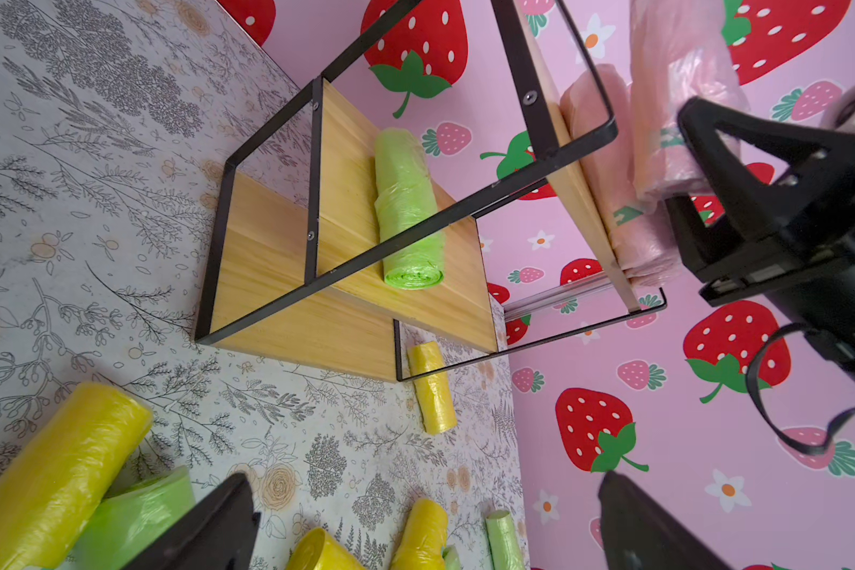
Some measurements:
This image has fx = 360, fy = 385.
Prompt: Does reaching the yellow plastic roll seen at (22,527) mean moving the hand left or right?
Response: left

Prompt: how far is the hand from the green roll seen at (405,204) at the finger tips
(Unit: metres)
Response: 0.242

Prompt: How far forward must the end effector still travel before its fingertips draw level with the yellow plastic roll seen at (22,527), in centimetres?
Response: 5.7

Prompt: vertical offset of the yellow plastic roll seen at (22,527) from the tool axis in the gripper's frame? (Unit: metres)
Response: down 0.114

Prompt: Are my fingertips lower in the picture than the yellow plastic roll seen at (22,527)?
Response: no

